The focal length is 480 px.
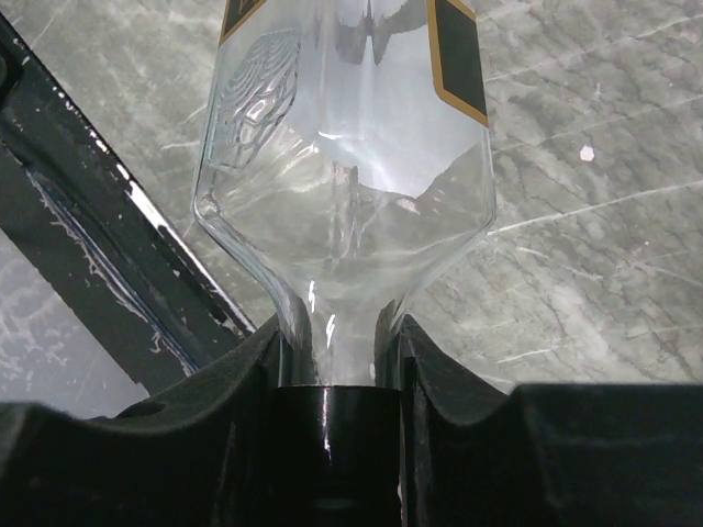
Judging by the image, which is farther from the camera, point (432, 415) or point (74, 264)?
point (74, 264)

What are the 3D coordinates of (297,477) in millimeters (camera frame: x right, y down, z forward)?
(-11, 44, 98)

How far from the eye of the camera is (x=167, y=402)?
7.8cm

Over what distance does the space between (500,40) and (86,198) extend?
281 mm

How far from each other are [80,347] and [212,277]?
0.455 ft

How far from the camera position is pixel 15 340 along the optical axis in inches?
15.47

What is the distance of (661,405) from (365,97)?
0.092 metres

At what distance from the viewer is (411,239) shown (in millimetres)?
114

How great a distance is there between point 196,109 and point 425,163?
217 mm

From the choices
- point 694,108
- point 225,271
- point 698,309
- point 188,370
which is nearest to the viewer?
point 694,108

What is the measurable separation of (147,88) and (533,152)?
0.230 metres

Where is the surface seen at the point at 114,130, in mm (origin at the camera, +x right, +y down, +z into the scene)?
(-152, -86, 310)

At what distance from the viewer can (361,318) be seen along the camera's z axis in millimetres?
111

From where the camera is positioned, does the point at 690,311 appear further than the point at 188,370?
No

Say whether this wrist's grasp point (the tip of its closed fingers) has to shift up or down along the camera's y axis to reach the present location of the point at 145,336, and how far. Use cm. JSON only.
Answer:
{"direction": "down", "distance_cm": 3.5}

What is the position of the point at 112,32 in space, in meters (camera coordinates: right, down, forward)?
(-0.144, -0.140, 0.289)

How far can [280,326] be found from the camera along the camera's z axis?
0.398ft

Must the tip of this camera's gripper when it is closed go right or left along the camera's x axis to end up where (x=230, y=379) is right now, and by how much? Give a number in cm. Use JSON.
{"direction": "left", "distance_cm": 2.1}

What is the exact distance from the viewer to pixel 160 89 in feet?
0.955

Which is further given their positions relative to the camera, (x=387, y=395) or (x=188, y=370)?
(x=188, y=370)

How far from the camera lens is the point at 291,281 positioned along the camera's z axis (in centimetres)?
11.2

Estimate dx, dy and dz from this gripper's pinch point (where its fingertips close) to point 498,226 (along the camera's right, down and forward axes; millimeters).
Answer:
(81, -38, 108)

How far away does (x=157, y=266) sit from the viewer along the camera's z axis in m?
0.331

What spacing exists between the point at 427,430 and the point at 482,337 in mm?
219

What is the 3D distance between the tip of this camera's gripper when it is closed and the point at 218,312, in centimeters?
20.2

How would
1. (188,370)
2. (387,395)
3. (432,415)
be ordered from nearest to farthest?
(432,415) → (387,395) → (188,370)

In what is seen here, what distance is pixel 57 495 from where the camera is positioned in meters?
0.041
